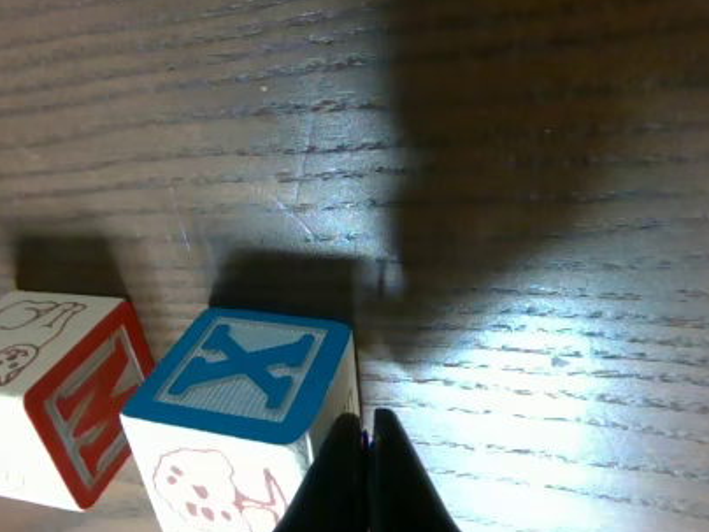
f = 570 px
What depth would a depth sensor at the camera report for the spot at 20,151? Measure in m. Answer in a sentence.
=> The spot at 20,151 lies at roughly 0.105 meters from the camera.
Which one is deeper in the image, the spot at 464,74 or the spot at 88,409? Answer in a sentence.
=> Of the spot at 88,409 and the spot at 464,74, the more distant from the viewpoint is the spot at 88,409.
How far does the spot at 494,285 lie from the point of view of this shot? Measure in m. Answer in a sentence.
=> From the viewpoint of this photo, the spot at 494,285 is 0.092 meters away.
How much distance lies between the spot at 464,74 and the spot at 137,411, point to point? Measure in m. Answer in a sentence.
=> A straight line from the spot at 464,74 to the spot at 137,411 would be 0.071 meters long.
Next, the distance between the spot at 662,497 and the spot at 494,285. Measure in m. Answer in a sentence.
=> Measured point to point, the spot at 662,497 and the spot at 494,285 are 0.054 meters apart.
